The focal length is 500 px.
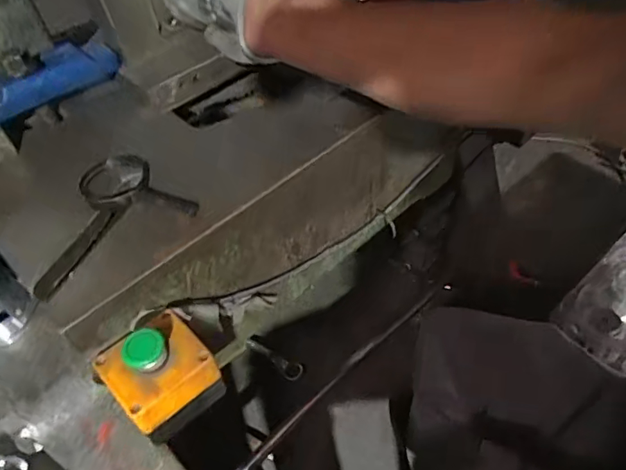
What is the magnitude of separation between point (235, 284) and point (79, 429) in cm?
25.3

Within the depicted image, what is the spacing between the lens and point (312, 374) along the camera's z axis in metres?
1.148

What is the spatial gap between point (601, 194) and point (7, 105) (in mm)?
1078

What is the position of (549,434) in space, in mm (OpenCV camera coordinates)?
(229, 193, 463)

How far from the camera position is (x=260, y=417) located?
1.095 m

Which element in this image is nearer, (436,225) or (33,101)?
(33,101)

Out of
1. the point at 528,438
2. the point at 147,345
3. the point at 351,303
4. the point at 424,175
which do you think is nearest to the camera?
the point at 147,345

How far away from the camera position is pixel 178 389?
0.403m

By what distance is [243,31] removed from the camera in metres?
0.454

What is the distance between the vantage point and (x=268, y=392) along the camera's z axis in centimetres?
115.2

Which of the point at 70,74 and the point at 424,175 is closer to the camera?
the point at 70,74

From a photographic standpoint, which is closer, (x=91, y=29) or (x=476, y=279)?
(x=91, y=29)

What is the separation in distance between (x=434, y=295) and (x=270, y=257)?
0.728 m

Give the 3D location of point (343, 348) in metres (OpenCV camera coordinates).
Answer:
(0.072, 0.270, 1.165)

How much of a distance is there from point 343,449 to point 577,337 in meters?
0.559

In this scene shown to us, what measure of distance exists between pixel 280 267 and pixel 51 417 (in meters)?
0.298

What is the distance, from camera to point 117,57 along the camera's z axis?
0.580 metres

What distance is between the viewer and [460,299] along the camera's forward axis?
118.2cm

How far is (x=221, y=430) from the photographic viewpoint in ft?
3.363

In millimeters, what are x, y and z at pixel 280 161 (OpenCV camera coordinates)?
(-35, -81, 559)

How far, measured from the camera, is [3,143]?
532 mm

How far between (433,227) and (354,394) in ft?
1.417

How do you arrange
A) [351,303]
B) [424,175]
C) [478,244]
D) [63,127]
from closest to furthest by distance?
[63,127] → [424,175] → [478,244] → [351,303]
